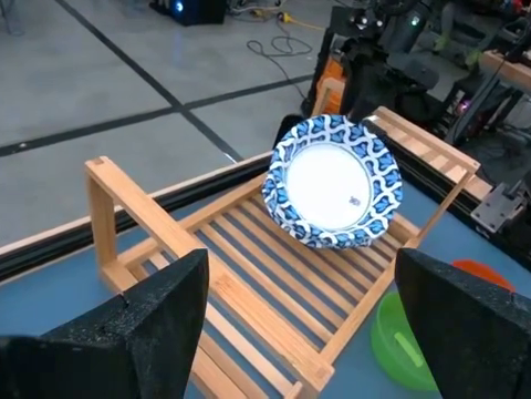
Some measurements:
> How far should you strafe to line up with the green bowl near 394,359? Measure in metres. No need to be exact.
Should be 0.13 m to the right.
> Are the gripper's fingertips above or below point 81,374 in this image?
In the image, the gripper's fingertips are above point 81,374.
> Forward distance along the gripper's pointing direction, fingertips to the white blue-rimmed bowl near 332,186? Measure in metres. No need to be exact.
About 0.38 m.
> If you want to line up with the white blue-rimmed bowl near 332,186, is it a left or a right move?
That's right.
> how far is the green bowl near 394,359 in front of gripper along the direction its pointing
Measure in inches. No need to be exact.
9 in.
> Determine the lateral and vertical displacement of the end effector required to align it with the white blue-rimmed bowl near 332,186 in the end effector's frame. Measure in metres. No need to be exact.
Move 0.07 m to the right and 0.09 m down.
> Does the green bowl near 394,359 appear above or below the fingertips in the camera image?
In the camera image, the green bowl near 394,359 is below the fingertips.
